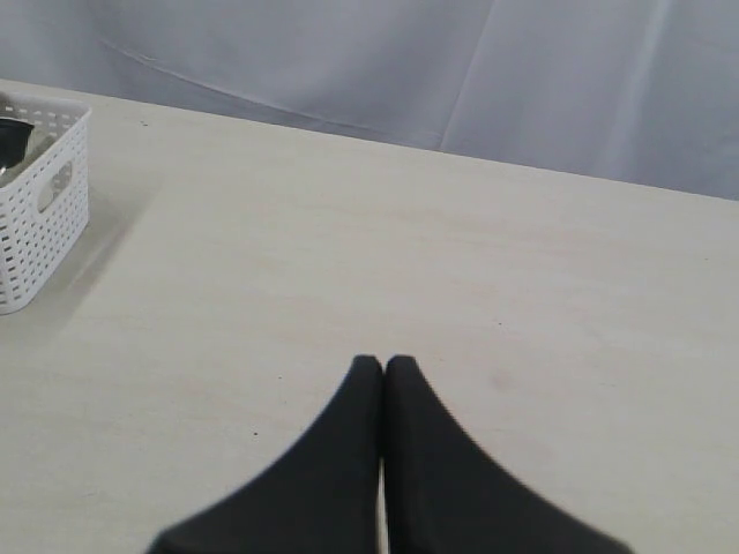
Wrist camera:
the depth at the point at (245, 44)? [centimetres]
Approximately 79.6 centimetres.

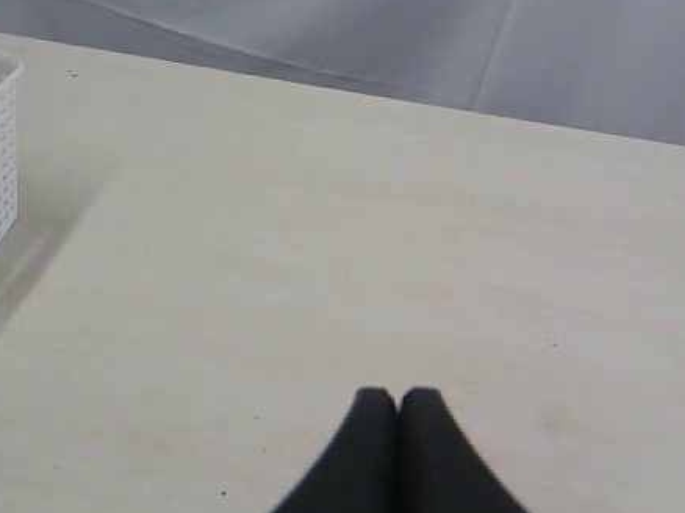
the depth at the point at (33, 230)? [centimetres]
Approximately 45.9 centimetres.

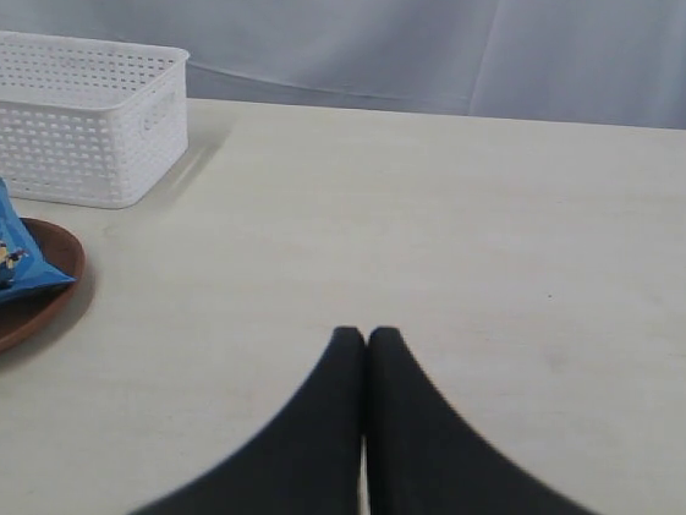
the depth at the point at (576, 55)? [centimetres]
Approximately 79.5 centimetres.

